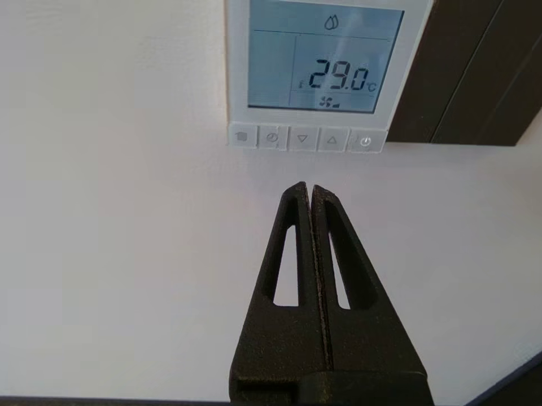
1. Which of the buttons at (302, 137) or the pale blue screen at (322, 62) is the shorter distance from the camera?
pale blue screen
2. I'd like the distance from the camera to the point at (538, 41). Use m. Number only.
0.165
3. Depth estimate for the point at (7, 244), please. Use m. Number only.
0.244
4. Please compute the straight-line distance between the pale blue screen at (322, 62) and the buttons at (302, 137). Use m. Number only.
0.041
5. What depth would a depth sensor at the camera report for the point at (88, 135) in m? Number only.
0.196
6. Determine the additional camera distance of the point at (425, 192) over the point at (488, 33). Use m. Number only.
0.083
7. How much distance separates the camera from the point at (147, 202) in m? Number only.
0.238
